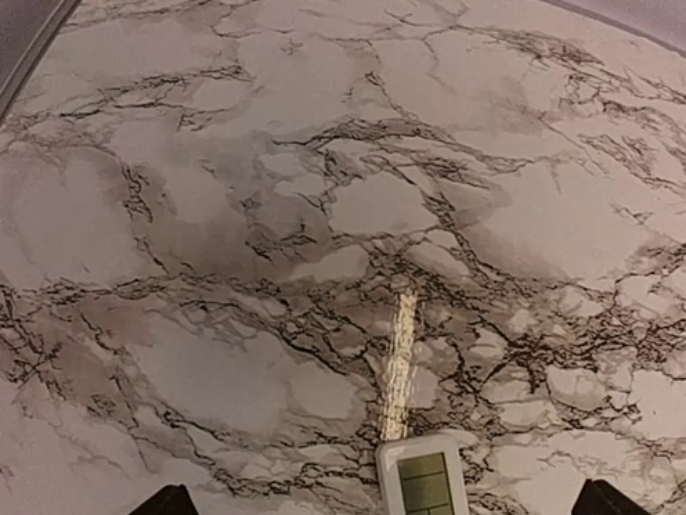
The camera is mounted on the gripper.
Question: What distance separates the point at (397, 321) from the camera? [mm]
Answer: 230 millimeters.

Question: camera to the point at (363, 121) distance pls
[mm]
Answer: 275 millimeters.

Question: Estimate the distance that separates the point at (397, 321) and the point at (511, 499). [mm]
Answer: 107 millimeters.

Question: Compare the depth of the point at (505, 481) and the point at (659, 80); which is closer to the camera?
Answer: The point at (505, 481).

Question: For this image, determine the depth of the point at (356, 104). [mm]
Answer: 281 millimeters.

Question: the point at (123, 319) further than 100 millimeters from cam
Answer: Yes.

